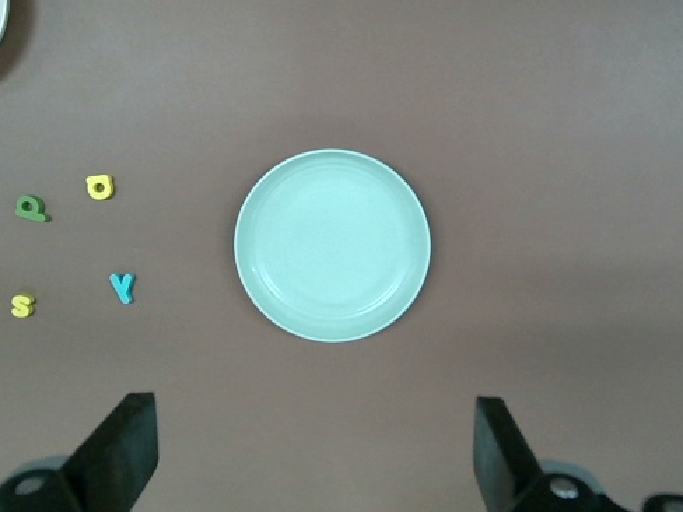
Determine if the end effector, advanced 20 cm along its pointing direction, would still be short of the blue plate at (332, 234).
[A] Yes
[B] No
[A]
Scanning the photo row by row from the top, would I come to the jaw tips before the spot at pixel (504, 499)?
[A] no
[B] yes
[B]
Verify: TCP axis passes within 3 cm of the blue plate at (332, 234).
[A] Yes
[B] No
[A]
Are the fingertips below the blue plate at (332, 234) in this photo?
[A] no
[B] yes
[B]
